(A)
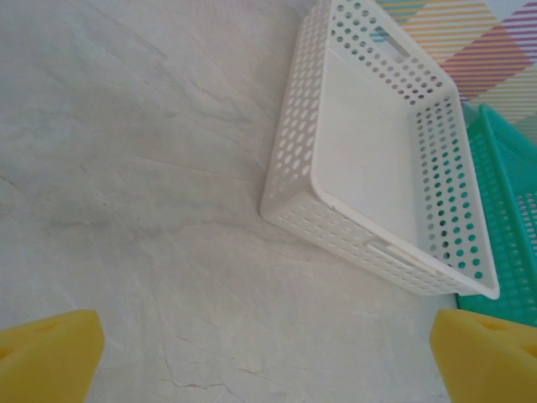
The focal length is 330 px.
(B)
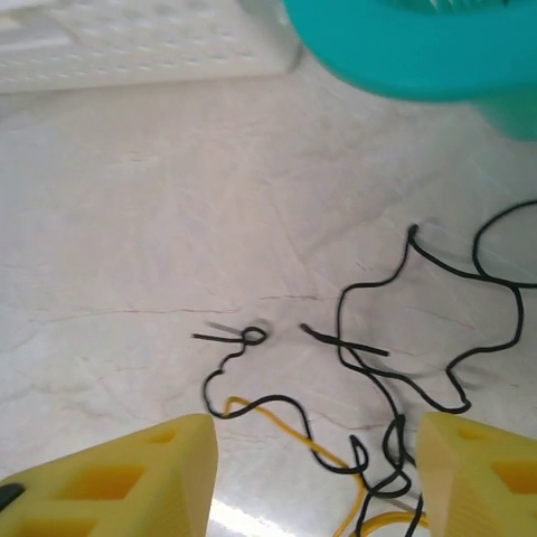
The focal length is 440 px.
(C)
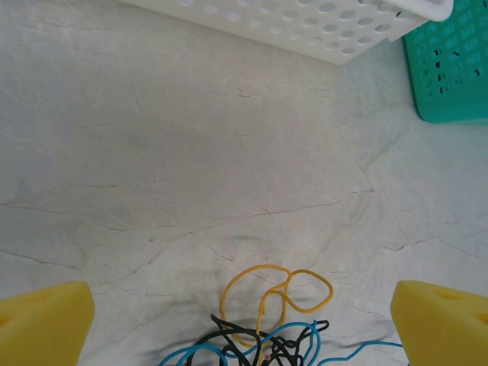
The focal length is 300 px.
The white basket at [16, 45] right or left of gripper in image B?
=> left
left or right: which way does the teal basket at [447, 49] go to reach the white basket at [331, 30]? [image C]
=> left
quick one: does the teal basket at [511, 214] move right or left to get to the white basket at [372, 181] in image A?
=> left
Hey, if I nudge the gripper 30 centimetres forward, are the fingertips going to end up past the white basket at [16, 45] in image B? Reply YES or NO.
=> YES
